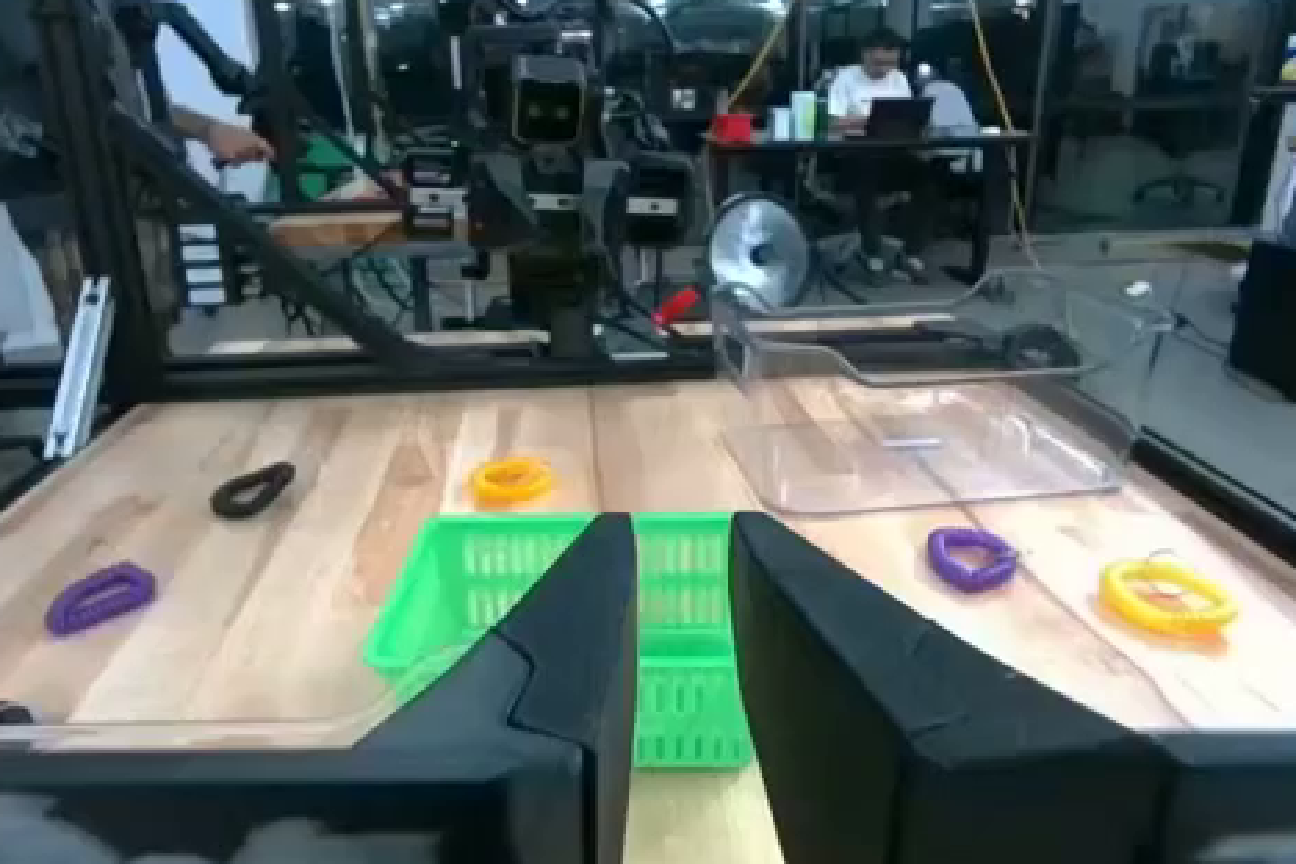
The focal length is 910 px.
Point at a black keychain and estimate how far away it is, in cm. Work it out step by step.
Position in the image: (250, 491)
Opposite edges: (213, 512), (295, 471)
Size in pixels = √((295 − 213)² + (512 − 471)²) = 92 px
Actual size ≈ 5.7 cm
Distance from the camera = focal length × actual size / size in pixels = 910 × 5.7 / 92 = 56.4 cm
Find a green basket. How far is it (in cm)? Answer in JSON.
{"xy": [480, 555], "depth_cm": 41.1}
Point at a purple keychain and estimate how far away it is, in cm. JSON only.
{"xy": [114, 591], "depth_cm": 45.8}
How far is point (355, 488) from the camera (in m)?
0.581
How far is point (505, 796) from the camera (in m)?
0.034
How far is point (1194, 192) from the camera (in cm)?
399.7
